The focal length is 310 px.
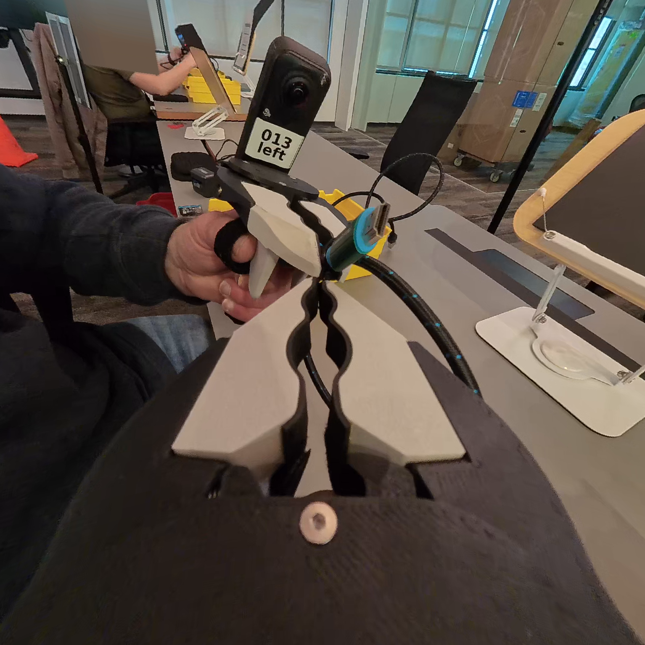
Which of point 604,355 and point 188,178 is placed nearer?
point 604,355

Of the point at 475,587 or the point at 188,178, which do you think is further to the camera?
the point at 188,178

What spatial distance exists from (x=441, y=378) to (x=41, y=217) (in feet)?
1.418

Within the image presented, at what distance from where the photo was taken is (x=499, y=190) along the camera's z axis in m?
3.319

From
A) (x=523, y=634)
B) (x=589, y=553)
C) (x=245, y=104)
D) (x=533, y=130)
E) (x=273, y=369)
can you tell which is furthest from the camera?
(x=533, y=130)

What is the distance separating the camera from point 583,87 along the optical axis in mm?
4317

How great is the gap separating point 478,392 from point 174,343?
41.9 cm

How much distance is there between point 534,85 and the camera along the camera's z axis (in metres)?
2.913

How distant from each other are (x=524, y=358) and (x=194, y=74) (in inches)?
87.52

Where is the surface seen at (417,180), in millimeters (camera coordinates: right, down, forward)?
(390, -591, 1250)

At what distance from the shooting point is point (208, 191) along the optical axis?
2.761 feet

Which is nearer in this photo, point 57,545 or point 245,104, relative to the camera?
point 57,545

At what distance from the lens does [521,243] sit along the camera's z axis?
2.421 m

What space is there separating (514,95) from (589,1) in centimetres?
78.2

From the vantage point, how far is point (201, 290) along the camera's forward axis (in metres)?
0.272

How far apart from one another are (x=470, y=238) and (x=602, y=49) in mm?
5855

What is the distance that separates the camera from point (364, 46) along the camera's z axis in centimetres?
427.0

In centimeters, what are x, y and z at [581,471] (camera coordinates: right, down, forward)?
(29.7, 16.9, 36.5)

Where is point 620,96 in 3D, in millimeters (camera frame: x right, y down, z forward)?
(3969, -3036, 4072)

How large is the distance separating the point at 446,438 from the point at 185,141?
5.088 ft

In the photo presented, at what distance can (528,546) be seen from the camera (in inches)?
2.08

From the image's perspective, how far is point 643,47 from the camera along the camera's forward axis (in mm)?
3779

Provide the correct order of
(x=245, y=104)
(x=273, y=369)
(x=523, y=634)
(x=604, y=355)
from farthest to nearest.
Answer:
(x=245, y=104)
(x=604, y=355)
(x=273, y=369)
(x=523, y=634)
